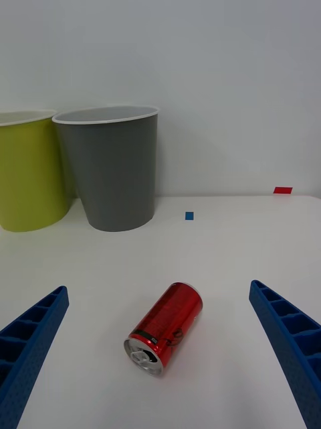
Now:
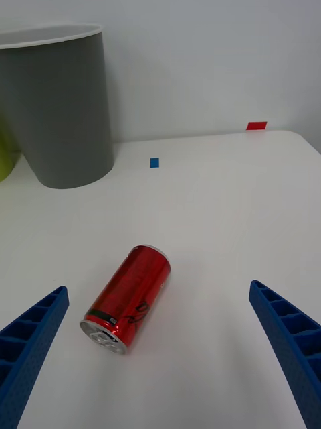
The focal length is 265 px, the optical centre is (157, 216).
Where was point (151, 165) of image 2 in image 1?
[186, 218]
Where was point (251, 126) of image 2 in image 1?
[277, 190]
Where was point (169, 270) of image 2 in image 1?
[201, 306]
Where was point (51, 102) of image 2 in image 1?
[114, 161]
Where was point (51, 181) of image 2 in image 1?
[101, 225]
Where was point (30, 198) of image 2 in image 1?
[81, 237]
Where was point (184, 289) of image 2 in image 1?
[213, 326]
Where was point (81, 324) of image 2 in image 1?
[125, 342]
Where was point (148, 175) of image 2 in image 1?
[184, 226]
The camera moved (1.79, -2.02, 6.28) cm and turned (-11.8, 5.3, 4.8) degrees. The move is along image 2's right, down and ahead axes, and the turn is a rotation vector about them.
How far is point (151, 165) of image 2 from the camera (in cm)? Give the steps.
In image 1: (186, 218)
Lens distortion: small
Corrected for the turn = (186, 218) rotated by (11.8, -5.3, -4.8) degrees = (159, 161)
Disparity in x = 159 - 151 = 8 px, too small to triangulate
Estimated depth ≈ 52.3 cm
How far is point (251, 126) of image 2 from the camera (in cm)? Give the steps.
In image 1: (277, 190)
Lens distortion: small
Corrected for the turn = (277, 190) rotated by (11.8, -5.3, -4.8) degrees = (248, 126)
Disparity in x = 248 - 251 = -3 px, too small to triangulate
Estimated depth ≈ 60.6 cm
